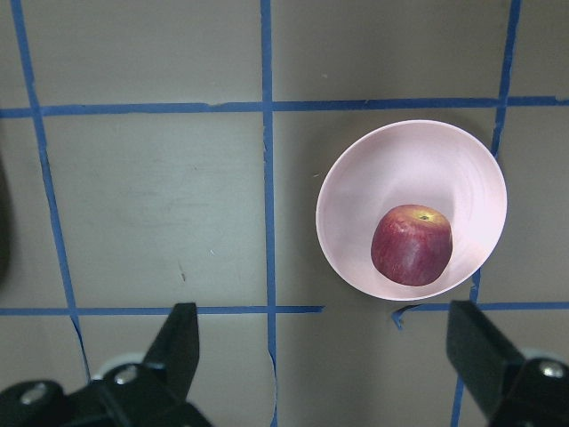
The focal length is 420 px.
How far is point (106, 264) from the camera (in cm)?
48.0
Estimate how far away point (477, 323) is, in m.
0.125
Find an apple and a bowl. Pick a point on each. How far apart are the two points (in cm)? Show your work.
Apple: pixel (412, 244), depth ≈ 38.7 cm
Bowl: pixel (429, 164), depth ≈ 43.7 cm
Gap across the image ≈ 8.7 cm
Depth gap = 43.7 - 38.7 = 5.0 cm
Straight-line distance = sqrt(gap across the image^2 + depth gap^2) = sqrt(8.7^2 + 5.0^2) = 10.0 cm
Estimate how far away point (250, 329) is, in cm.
50.8
